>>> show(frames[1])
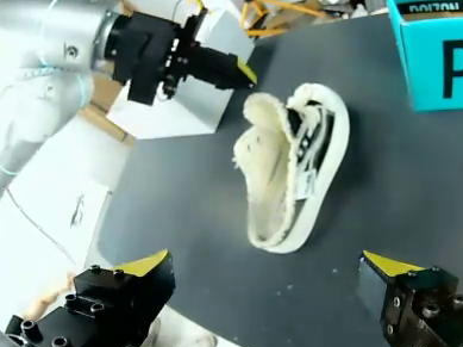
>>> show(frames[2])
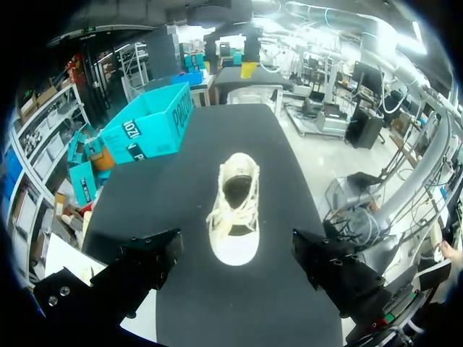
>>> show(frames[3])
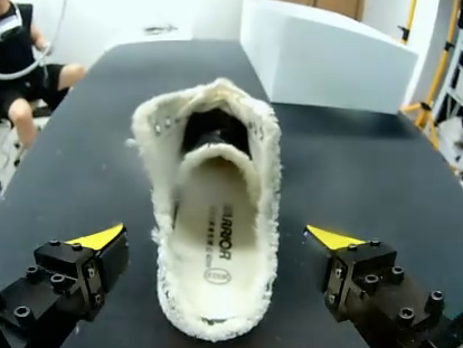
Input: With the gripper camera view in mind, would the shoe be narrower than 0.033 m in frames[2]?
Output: Nope
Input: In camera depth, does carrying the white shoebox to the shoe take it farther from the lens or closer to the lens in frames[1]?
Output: Closer
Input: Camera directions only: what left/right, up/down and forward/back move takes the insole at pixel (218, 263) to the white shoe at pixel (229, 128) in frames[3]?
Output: 0.009 m right, 0.092 m up, 0.055 m forward
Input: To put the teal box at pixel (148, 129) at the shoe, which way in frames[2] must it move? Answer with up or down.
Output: Down
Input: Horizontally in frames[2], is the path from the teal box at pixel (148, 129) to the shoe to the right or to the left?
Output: Right
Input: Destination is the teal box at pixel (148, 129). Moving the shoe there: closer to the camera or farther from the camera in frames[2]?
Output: Farther
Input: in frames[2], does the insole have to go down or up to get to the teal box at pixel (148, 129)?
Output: Up
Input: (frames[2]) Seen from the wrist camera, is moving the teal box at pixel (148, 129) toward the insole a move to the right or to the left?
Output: Right
